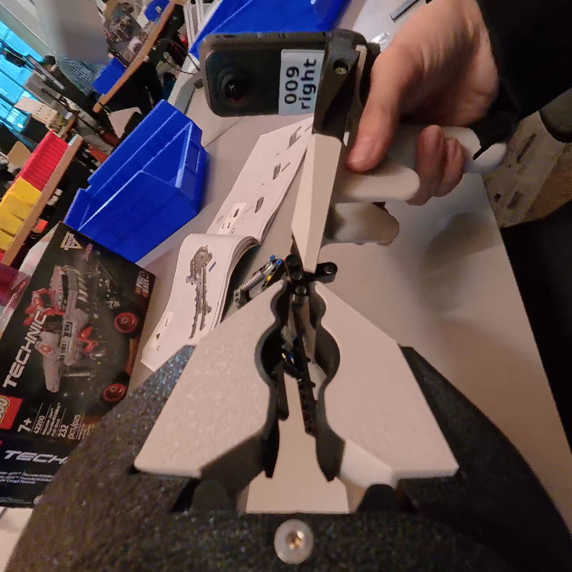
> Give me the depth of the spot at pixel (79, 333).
39.5 centimetres.
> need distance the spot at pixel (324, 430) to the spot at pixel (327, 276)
8.9 centimetres.
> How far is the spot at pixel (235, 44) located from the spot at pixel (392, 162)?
12.7 centimetres.
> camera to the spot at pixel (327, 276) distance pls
15.1 centimetres.
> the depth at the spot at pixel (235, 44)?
21.7 centimetres.
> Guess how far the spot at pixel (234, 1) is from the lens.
77.0 centimetres.
